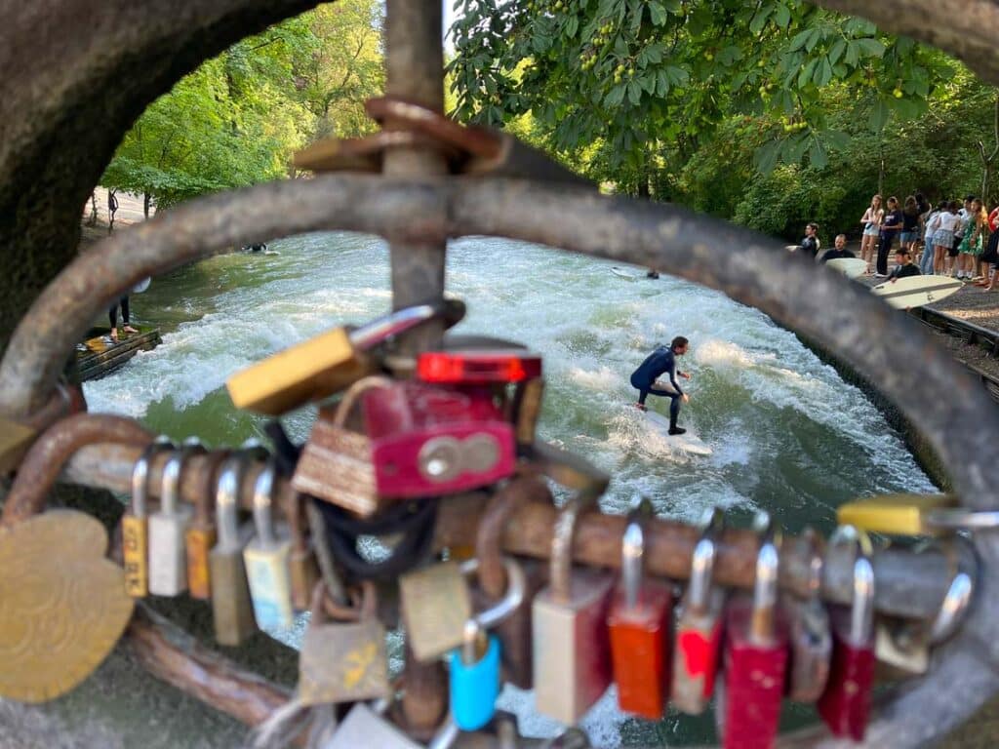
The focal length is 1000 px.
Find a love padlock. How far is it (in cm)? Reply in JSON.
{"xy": [572, 627], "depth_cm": 29.6}
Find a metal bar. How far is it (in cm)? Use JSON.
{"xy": [591, 534], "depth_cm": 30.2}
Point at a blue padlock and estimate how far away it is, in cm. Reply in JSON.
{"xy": [474, 678], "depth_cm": 31.8}
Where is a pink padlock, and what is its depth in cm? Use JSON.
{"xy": [435, 440], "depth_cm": 28.4}
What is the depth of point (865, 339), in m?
0.278
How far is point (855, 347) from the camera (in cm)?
28.1
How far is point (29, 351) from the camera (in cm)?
33.8
